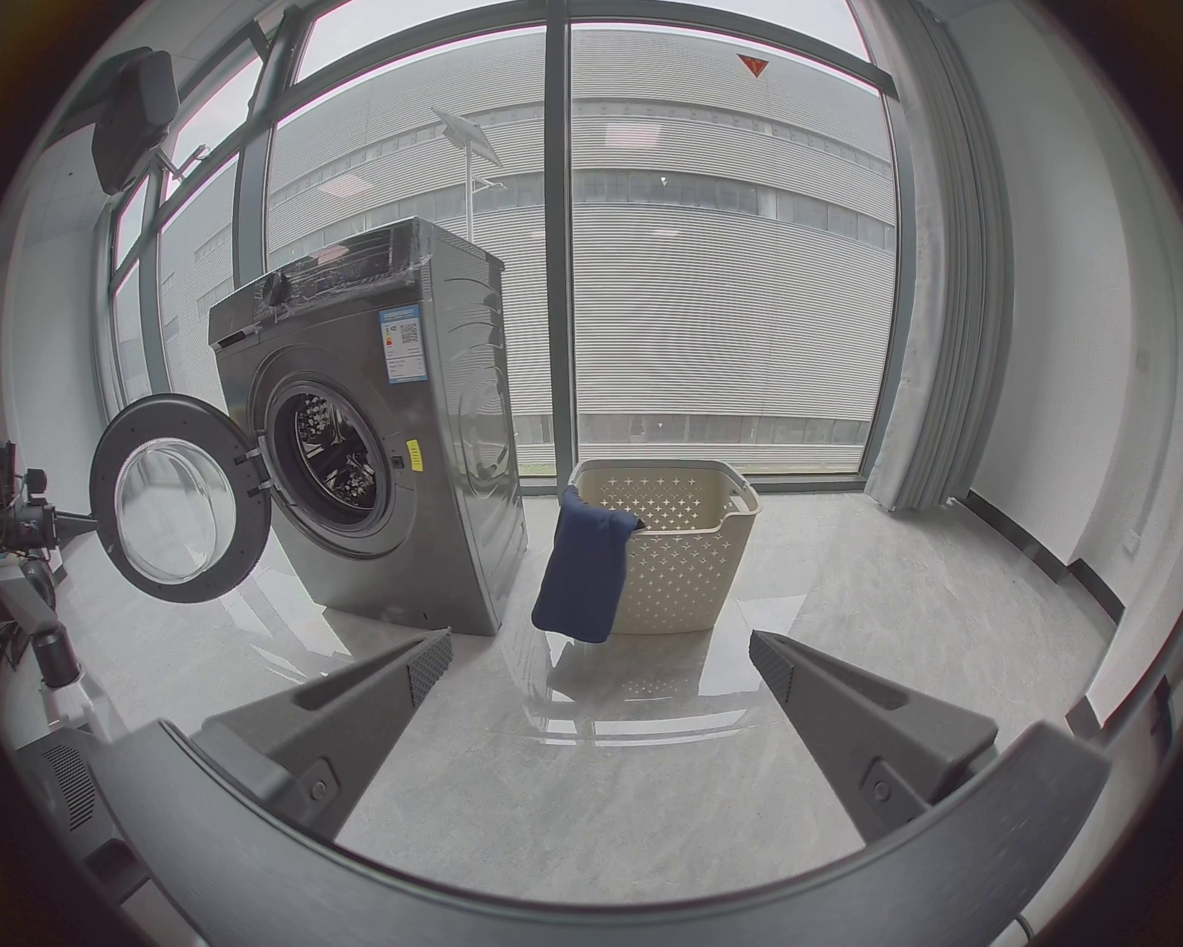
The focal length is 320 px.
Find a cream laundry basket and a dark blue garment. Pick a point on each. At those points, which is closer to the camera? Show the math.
Cream laundry basket: at (696, 508), depth ≈ 81.2 cm
Dark blue garment: at (581, 590), depth ≈ 57.6 cm
Comparison: 57.6 < 81.2
Answer: dark blue garment
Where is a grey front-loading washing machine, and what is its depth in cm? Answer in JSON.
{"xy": [363, 356], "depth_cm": 41.1}
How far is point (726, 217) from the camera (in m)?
0.92
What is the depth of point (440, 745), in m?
0.46
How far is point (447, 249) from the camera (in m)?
0.42
